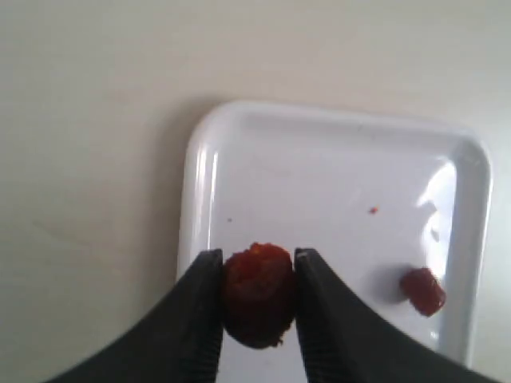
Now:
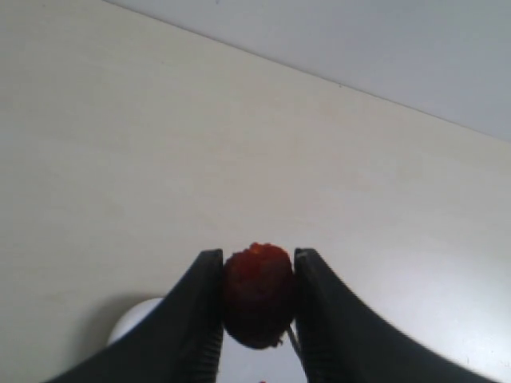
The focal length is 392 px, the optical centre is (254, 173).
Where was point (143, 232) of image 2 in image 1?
[212, 21]
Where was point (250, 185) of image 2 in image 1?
out of view
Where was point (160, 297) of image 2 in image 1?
[242, 106]
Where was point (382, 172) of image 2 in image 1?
out of view
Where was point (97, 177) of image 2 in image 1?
out of view
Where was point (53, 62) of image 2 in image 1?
out of view
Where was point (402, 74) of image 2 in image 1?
out of view
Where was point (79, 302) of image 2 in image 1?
[143, 108]
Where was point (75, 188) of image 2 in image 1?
out of view
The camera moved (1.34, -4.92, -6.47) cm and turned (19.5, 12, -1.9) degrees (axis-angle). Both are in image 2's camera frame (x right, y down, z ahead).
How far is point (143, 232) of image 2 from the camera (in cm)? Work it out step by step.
Same point in image 1: (212, 21)
Lens distortion: small
Without the rotation = (212, 21) rotated by (-19.5, -12, 1.9) degrees = (134, 156)
Parallax in y = 156 - 232 = -76 px
Pixels from centre = 156 - 173 = -17 px
Depth = (focal length × move down - pixels from centre × move ahead) / parallax = (392 × (-4.92) - (-17) × (-6.47)) / (-76) = (-1928.64 - 109.99) / (-76) = -2038.63 / (-76) = 26.8 cm
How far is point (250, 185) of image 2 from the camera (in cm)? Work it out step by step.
Same point in image 1: out of view, so can't triangulate
Depth by eye ≈ 32.2 cm
